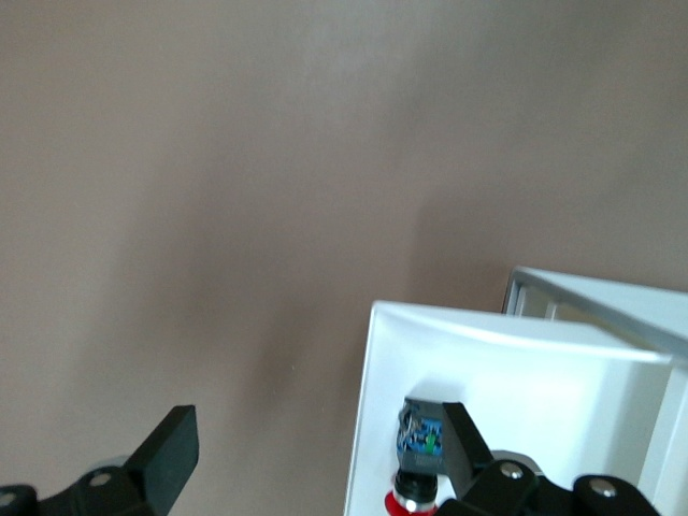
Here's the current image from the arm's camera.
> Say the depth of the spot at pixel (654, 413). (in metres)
Maybe 0.284 metres.
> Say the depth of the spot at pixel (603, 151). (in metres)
Maybe 0.414 metres.
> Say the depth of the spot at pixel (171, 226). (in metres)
Maybe 0.418 metres.
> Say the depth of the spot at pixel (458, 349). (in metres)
Maybe 0.288 metres.
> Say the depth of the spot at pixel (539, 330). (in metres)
Maybe 0.256 metres.
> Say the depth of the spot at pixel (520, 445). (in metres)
Maybe 0.304 metres.
